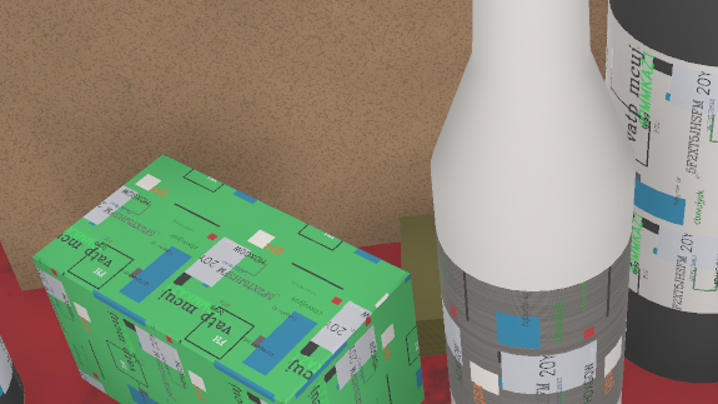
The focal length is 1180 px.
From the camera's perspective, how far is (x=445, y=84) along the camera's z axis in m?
0.463

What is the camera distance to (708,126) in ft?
1.189

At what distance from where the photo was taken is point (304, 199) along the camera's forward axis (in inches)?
19.64

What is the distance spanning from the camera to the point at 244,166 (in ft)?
1.589

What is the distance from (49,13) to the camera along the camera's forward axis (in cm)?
43.0

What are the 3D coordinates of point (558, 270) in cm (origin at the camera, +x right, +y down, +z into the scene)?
(5.6, 1.9, 33.1)

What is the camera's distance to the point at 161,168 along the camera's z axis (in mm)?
463

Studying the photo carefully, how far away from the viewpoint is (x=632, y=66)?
1.210 ft

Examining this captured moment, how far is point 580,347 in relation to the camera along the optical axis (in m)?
0.356

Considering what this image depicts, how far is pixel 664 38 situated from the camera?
35.0cm
